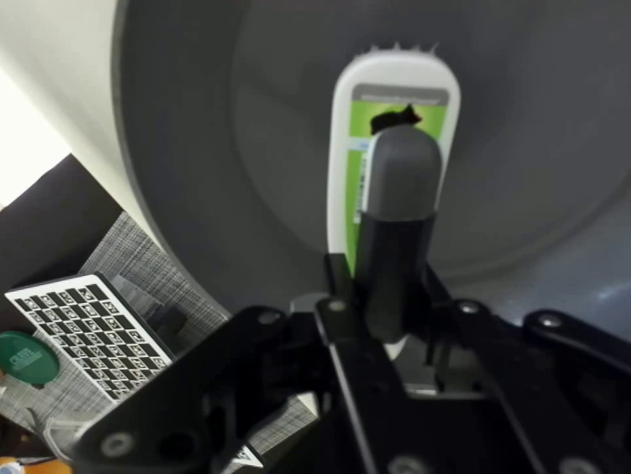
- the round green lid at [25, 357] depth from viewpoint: 23.6 inches
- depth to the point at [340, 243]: 6.9 inches
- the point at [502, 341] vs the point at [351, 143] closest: The point at [502, 341]
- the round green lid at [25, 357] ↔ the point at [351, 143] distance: 24.3 inches
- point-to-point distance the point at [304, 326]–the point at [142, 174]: 3.2 inches
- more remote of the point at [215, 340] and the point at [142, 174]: The point at [142, 174]
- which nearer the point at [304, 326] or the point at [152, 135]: The point at [304, 326]
